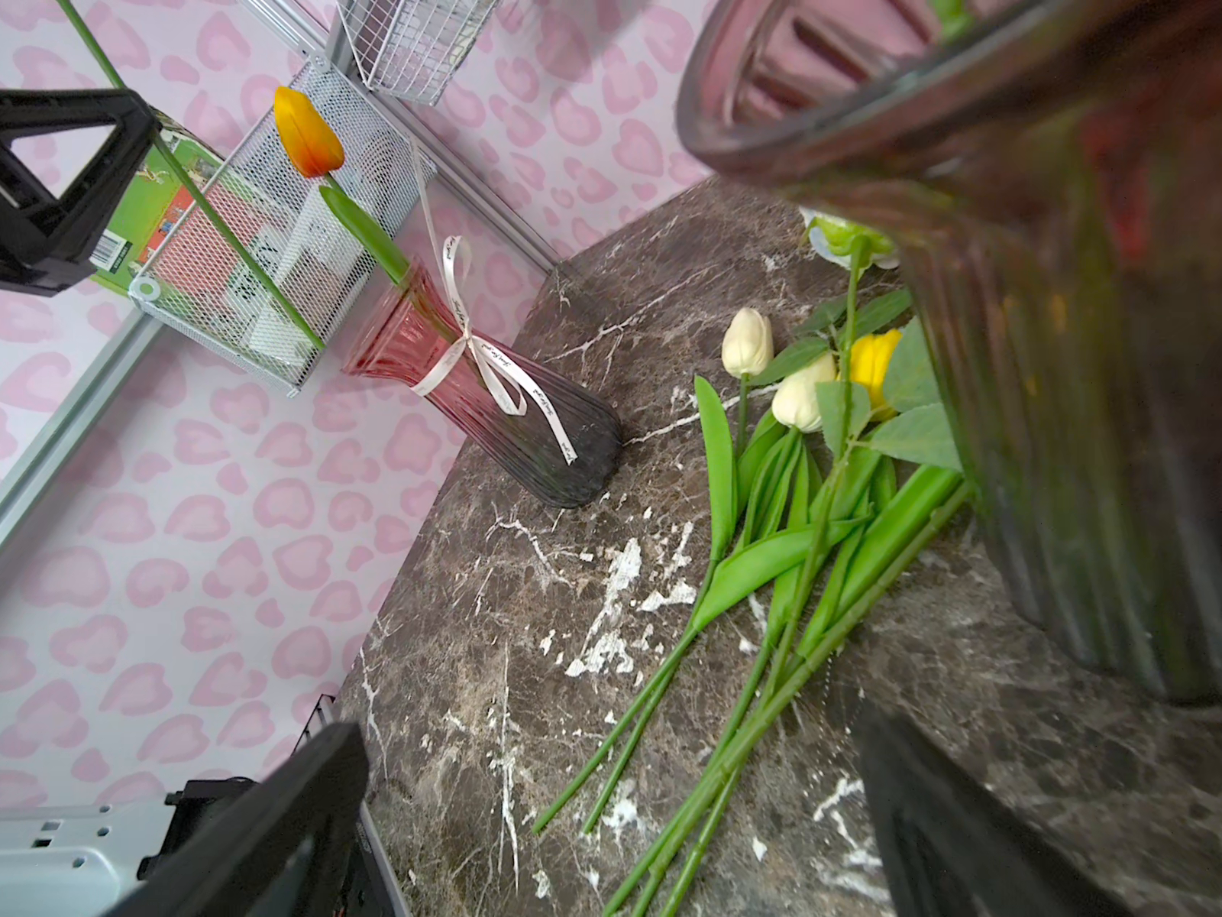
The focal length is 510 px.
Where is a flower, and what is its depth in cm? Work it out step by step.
Location: (749, 332)
Endpoints: (746, 307), (746, 374)
Size in the image = 374 - 307 = 67 px
Actual size ≈ 4.5 cm
Depth = focal length · actual size / size in the image = 510 · 4.5 / 67 = 34.3 cm
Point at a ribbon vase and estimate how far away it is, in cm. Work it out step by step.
Location: (535, 422)
Endpoints: (387, 294), (621, 448)
Size in the image = √((621 - 387)² + (448 - 294)²) = 280 px
Actual size ≈ 20.9 cm
Depth = focal length · actual size / size in the image = 510 · 20.9 / 280 = 38.1 cm
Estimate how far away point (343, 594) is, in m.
0.747
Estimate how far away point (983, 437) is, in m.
0.115
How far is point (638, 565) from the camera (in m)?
0.375
